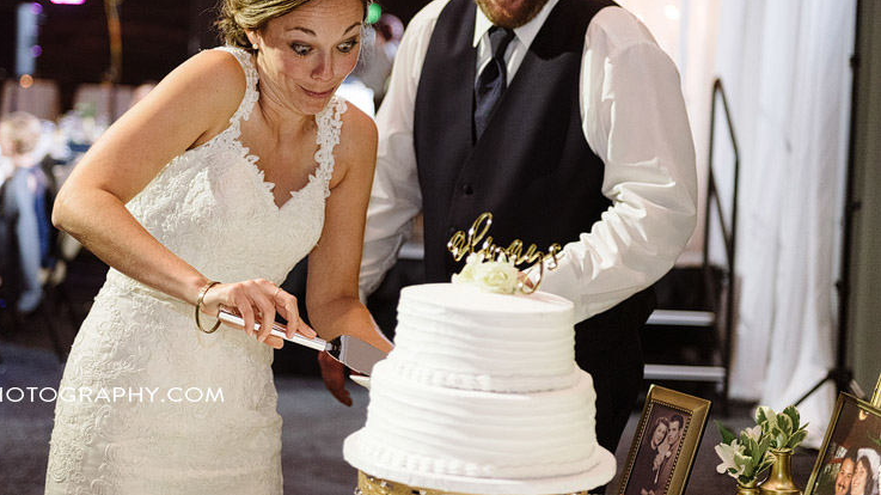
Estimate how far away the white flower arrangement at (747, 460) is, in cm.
150.9
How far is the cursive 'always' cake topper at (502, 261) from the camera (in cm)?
135.4
